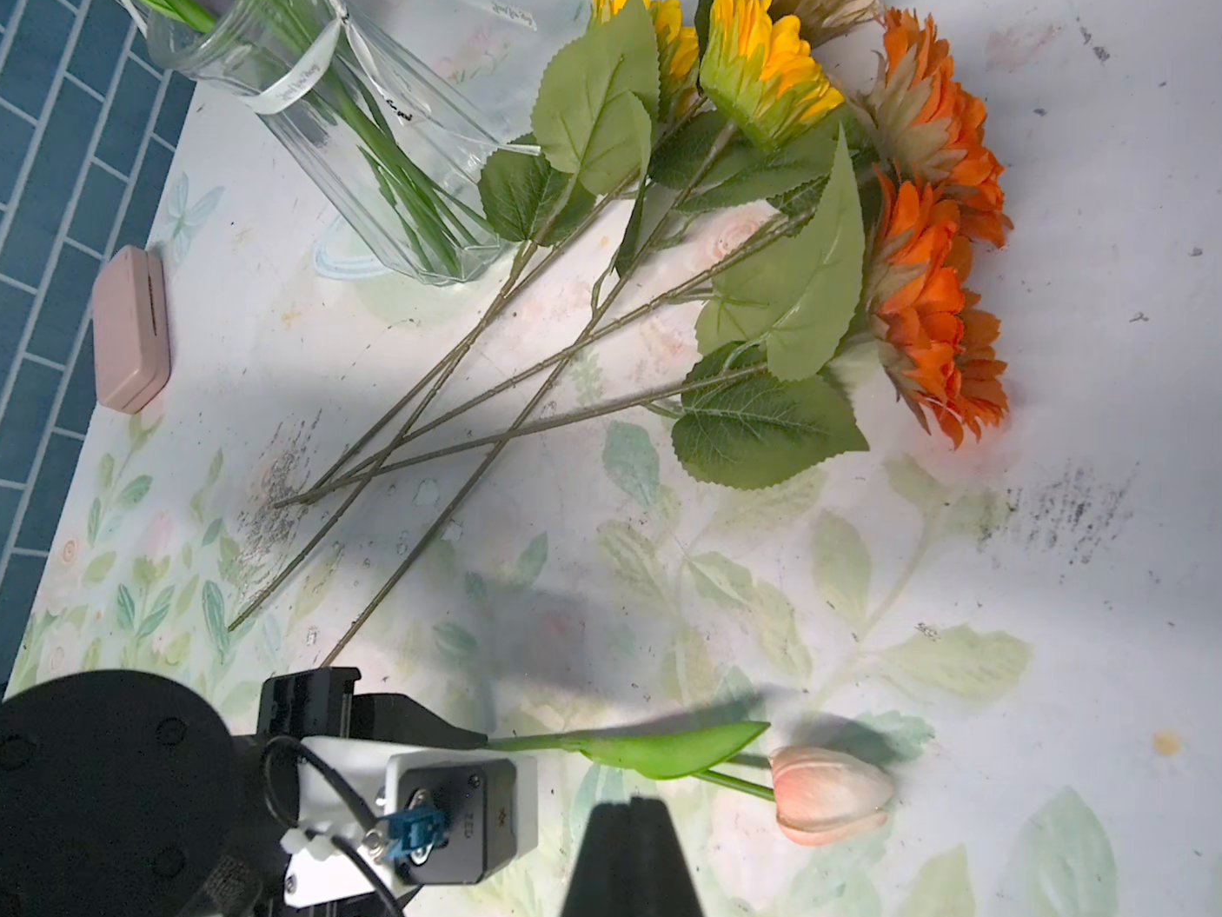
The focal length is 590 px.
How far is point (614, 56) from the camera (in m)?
0.299
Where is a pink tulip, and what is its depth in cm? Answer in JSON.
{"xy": [829, 794], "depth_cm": 23.0}
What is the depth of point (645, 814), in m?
0.090
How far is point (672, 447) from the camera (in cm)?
31.9
